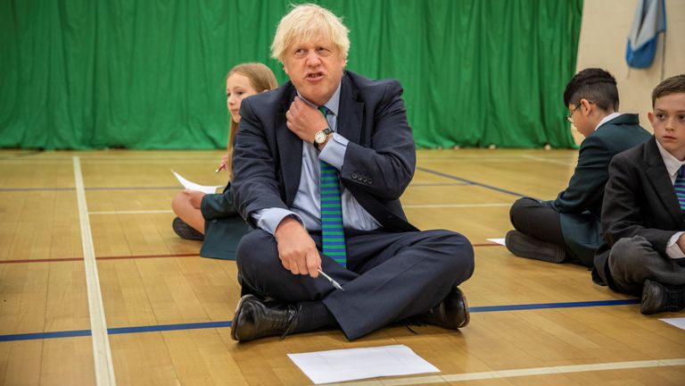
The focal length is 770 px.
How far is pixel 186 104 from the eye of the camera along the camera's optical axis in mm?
7496

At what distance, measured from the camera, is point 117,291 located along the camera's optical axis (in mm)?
2561

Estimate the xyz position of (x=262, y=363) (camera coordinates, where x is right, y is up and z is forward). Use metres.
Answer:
(-0.20, -0.42, 1.91)

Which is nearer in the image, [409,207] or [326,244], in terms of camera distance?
[326,244]

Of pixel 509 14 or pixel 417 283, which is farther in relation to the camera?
pixel 509 14

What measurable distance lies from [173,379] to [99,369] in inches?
7.9

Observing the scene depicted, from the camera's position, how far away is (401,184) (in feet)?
7.16

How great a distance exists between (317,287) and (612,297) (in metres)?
1.13

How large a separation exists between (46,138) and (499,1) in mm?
4970

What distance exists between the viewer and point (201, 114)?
7.55 meters

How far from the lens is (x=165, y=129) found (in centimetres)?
748

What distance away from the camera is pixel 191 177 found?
18.2 ft

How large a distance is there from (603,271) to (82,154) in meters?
5.34

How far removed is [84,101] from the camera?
7164 millimetres

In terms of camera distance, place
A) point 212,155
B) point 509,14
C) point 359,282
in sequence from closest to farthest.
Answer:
point 359,282 < point 212,155 < point 509,14

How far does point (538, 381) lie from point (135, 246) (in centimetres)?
201

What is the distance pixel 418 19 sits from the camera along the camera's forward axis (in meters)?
8.30

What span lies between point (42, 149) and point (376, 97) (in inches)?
218

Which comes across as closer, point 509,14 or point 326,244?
point 326,244

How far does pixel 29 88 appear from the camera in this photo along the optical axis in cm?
695

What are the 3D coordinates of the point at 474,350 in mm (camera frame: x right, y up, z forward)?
(354, -421, 2047)

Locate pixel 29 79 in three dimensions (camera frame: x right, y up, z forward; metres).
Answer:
(-2.84, 1.03, 6.95)

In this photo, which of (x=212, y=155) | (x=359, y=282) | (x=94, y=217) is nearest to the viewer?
(x=359, y=282)
